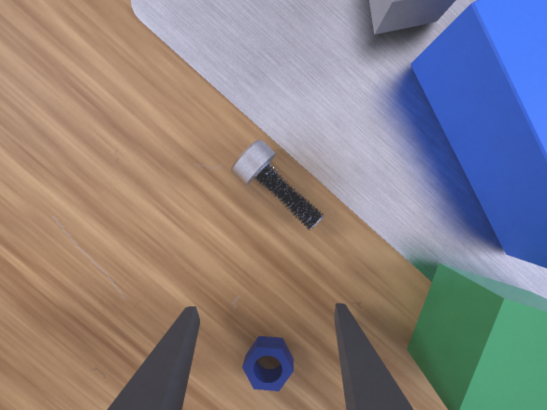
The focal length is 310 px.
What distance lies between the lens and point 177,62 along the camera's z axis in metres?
0.113

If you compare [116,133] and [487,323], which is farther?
[116,133]

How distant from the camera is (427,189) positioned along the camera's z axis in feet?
0.359

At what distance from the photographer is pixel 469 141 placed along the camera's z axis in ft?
0.315

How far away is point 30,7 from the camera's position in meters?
0.114

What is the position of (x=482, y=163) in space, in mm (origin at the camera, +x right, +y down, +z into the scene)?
(65, -13, 96)

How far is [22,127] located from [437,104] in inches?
5.81

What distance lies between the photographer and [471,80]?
0.082 m

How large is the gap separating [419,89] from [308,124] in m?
0.040

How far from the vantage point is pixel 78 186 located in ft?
0.388

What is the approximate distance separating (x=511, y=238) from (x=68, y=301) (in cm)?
16.2

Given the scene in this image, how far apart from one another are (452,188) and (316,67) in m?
0.064

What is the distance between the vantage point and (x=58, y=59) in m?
0.115

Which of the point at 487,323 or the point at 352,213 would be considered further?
the point at 352,213

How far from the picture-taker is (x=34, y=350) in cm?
12.4

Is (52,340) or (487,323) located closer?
(487,323)

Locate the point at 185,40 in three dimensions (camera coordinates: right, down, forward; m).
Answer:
(-0.031, -0.057, 0.111)
